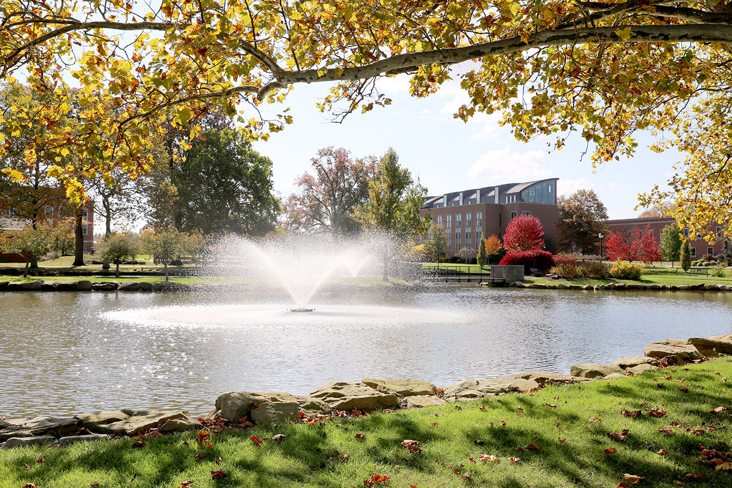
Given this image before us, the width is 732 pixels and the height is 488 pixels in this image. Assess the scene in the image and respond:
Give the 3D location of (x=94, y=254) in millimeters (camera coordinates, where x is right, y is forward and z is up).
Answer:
(-31946, 56781, -1287)

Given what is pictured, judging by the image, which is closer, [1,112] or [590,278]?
[1,112]

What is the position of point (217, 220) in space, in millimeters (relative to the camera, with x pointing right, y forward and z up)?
(-14429, 46938, 2302)

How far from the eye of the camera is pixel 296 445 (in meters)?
4.88

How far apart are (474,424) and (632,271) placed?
40.1m

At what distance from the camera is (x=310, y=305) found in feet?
71.0

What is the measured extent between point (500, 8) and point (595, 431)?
5260 millimetres

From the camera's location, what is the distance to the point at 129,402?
24.4ft

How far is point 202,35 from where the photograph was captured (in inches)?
228

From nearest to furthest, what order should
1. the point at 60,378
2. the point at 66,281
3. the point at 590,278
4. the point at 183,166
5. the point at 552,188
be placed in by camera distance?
the point at 60,378 → the point at 66,281 → the point at 590,278 → the point at 183,166 → the point at 552,188

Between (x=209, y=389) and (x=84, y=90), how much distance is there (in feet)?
17.6

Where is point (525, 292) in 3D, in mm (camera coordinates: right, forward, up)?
(10233, 30953, -3085)

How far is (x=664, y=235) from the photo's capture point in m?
66.6

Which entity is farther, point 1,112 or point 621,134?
point 621,134

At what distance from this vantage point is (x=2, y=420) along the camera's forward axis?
18.8 ft

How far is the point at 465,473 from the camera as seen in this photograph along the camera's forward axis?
4.29m

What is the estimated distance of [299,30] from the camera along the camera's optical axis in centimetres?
718

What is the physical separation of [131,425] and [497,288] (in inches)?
1219

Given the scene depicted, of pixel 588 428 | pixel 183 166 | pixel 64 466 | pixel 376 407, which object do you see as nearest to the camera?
pixel 64 466

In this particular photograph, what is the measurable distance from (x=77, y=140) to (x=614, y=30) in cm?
697

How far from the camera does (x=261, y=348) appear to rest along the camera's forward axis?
11750mm

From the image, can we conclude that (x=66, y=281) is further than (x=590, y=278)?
No

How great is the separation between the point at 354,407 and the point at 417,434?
58.4 inches
